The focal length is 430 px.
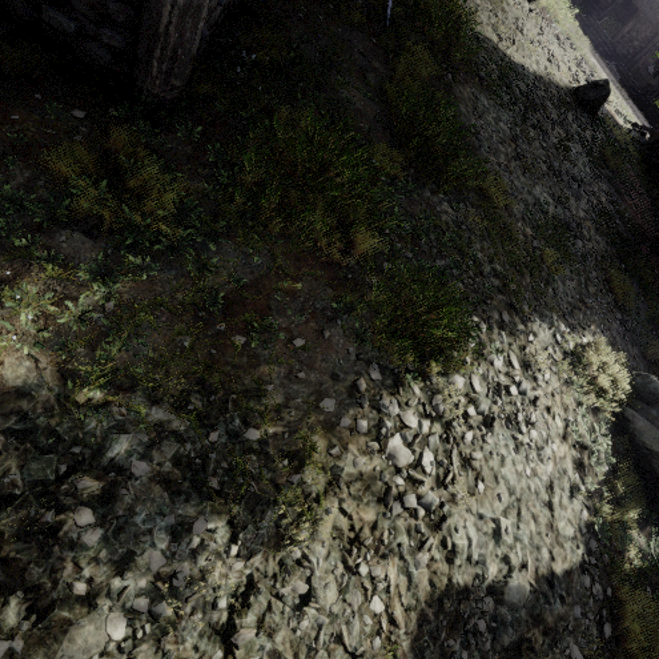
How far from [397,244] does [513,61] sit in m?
9.27

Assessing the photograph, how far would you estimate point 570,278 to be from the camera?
782 centimetres

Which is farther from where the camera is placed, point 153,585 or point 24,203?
point 24,203

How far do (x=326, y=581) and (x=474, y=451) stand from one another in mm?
2119

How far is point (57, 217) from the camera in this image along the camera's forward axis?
3.94 m

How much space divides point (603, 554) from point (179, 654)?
5201mm

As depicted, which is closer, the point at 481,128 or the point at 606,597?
the point at 606,597

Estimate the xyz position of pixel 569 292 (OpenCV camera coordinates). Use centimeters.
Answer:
(448, -71, 756)

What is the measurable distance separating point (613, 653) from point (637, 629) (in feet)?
1.48

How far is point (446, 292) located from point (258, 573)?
11.7 ft

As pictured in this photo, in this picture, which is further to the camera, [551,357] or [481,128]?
[481,128]

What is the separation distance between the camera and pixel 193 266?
13.6ft

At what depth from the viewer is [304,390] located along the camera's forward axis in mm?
4142

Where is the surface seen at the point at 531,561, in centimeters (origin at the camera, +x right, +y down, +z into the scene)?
(225, 255, 463)

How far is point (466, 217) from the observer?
6727 mm

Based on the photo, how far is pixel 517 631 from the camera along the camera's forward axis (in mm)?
4221

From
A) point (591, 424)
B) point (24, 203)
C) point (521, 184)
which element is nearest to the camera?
point (24, 203)

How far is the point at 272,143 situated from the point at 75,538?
418 cm

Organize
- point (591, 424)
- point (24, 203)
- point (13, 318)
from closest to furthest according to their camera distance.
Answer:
1. point (13, 318)
2. point (24, 203)
3. point (591, 424)

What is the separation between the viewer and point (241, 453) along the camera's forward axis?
3772 millimetres

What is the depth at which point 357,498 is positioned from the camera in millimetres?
3993

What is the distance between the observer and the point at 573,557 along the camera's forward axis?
5.00 m

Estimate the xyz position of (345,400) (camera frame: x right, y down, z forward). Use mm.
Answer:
(174, 690, 4257)
